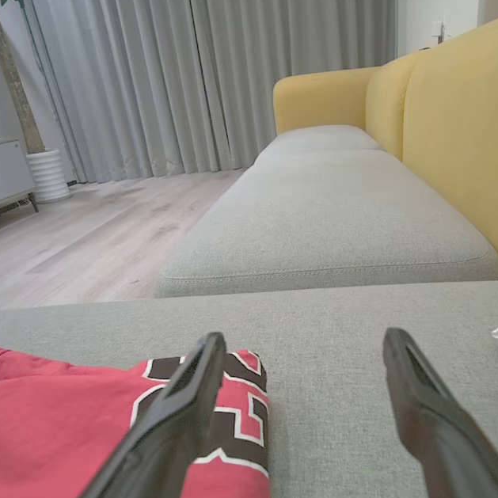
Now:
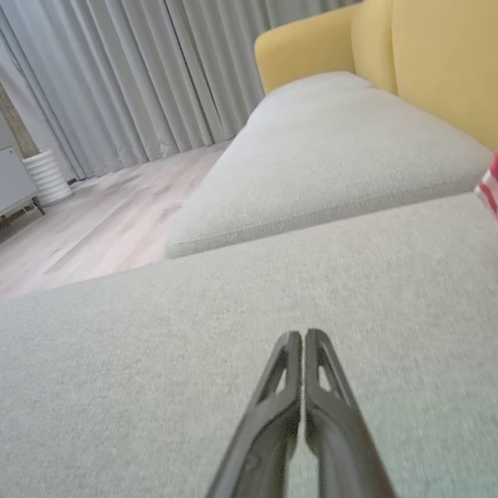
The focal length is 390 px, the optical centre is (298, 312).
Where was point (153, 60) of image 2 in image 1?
[174, 83]
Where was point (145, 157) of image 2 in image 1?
[149, 172]
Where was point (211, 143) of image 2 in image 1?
[217, 170]
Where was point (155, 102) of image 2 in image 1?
[169, 122]
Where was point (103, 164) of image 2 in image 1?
[106, 171]
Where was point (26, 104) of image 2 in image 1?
[41, 102]
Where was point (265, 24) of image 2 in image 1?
[286, 64]
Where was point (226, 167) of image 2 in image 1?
[229, 206]
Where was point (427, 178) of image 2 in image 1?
[422, 255]
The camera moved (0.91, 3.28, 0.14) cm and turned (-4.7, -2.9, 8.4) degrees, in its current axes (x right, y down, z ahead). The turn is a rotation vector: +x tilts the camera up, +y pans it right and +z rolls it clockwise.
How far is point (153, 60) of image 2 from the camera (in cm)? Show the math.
Same point in image 1: (174, 83)
Lens distortion: small
Without the rotation = (174, 83) rotated by (4.7, 2.9, -8.4) degrees = (154, 63)
Parallax in y = 63 − 60 = 3 px, too small to triangulate
Depth ≈ 313.7 cm
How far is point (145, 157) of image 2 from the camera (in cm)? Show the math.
Same point in image 1: (149, 172)
Lens distortion: small
Without the rotation = (149, 172) rotated by (4.7, 2.9, -8.4) degrees = (146, 160)
Parallax in y = 160 − 157 = 3 px, too small to triangulate
Depth ≈ 356.4 cm
